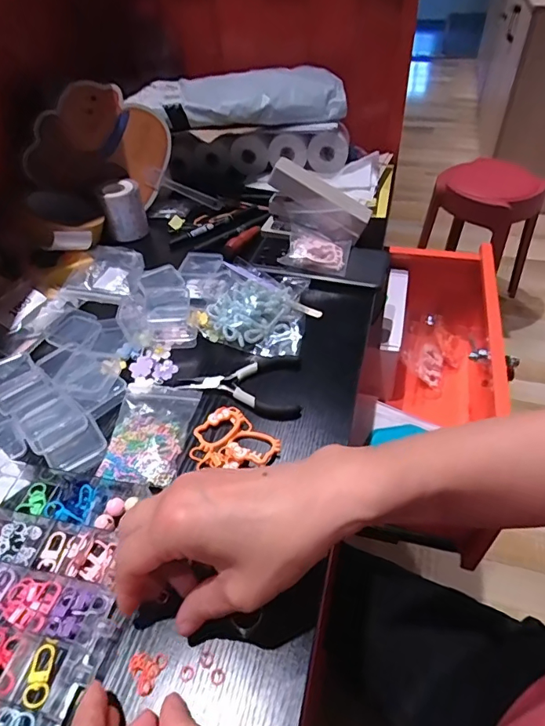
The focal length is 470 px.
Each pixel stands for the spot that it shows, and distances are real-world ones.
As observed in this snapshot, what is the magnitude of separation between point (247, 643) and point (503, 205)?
124.1 centimetres

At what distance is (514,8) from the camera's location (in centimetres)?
158.3

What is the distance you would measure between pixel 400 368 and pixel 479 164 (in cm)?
95.5

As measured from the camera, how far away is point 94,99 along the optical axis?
56.4 cm

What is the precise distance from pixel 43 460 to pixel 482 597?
0.987 metres

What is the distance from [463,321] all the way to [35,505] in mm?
611

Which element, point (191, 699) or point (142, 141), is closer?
point (191, 699)

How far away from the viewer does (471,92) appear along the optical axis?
2.322 metres

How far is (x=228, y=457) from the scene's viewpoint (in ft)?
1.222

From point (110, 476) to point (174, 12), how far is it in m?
0.669

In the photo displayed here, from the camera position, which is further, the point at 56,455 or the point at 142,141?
the point at 142,141

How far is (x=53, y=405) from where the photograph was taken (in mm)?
401

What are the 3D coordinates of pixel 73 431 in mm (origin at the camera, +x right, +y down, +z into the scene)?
(-165, 57, 387)

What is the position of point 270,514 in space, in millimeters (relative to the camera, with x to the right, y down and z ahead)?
(-1, 79, 243)

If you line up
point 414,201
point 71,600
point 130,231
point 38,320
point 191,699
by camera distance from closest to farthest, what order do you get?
point 191,699
point 71,600
point 38,320
point 130,231
point 414,201

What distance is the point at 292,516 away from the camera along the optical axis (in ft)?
0.797

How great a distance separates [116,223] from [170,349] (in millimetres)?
230

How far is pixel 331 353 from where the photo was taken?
46.9cm

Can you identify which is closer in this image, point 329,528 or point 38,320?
point 329,528

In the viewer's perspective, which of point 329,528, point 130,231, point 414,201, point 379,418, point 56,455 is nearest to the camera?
point 329,528

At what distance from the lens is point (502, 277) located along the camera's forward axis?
1649 millimetres

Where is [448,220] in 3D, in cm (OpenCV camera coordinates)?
(55.1, -44.7, 147.1)

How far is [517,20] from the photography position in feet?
5.326
